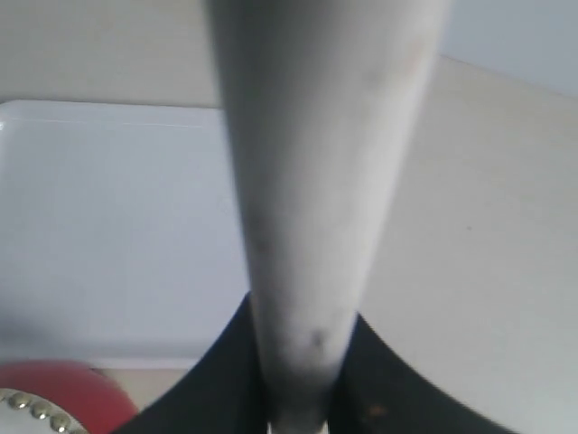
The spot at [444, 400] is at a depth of seven centimetres.
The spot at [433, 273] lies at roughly thirty-six centimetres from the camera.
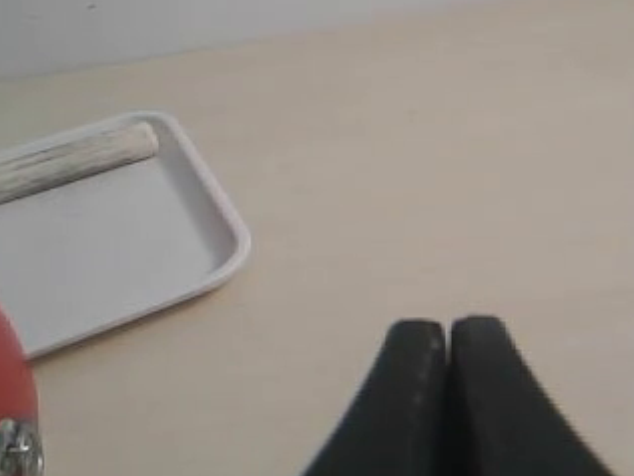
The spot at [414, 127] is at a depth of fifty-six centimetres.
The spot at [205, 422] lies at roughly forty centimetres from the camera.
